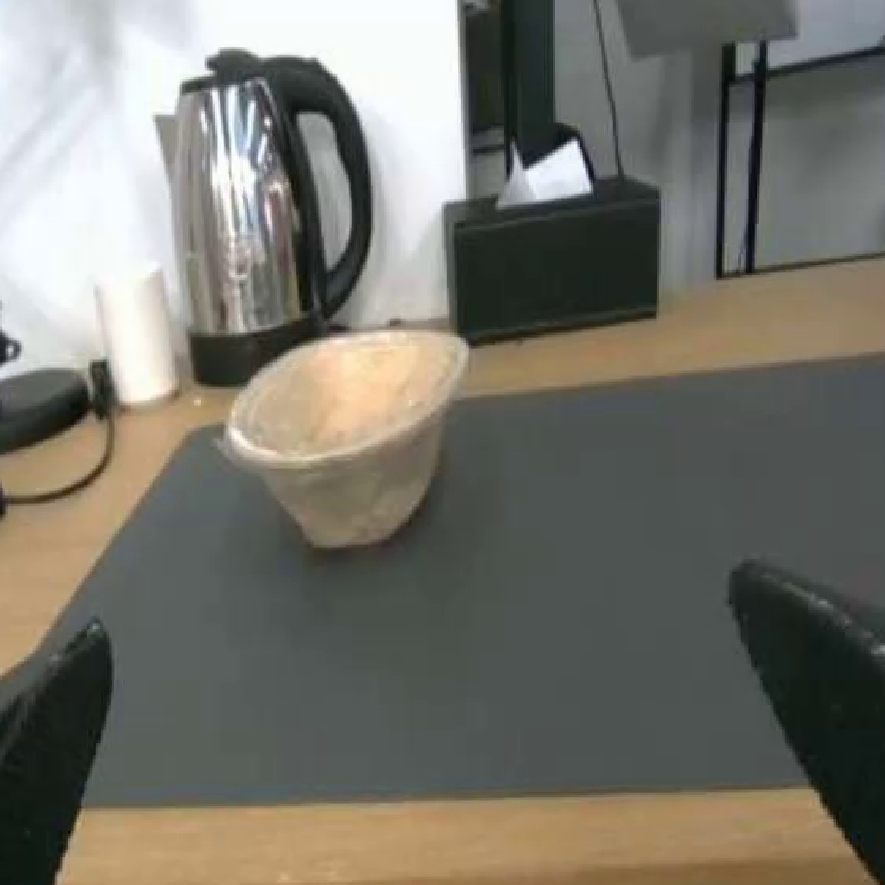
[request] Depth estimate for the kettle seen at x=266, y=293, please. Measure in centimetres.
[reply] 76 cm.
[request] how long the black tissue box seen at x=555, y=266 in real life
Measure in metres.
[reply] 0.21 m.
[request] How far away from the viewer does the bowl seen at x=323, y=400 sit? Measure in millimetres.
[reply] 560 mm.
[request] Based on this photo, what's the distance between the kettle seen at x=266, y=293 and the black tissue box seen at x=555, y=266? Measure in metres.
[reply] 0.28 m.
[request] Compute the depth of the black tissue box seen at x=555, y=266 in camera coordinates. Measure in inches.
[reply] 30 in.
